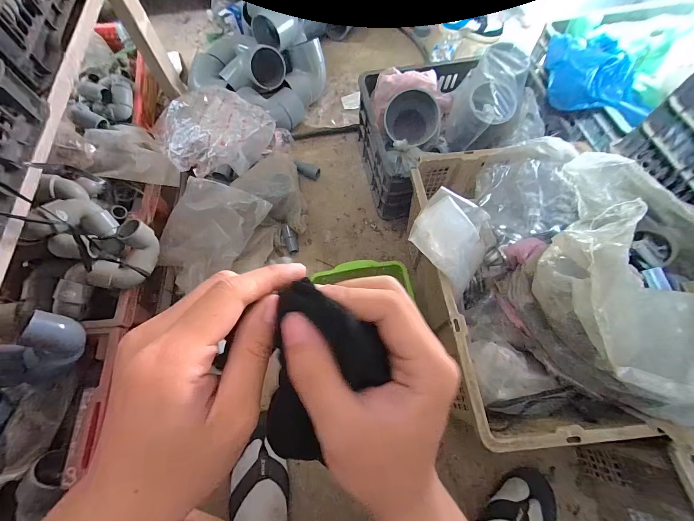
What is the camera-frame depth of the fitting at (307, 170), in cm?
81.0
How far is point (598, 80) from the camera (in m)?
0.564
